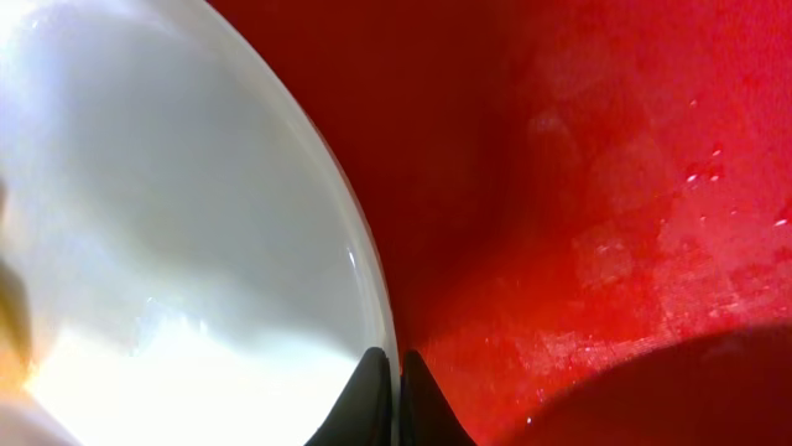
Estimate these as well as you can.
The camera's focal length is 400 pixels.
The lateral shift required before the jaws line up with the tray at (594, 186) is 1.7 inches to the right.
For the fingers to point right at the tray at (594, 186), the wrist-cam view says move up.
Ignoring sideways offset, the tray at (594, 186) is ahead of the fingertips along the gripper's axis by 0.3 inches.
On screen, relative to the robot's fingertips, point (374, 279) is higher.
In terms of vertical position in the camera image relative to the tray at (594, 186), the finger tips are further down.
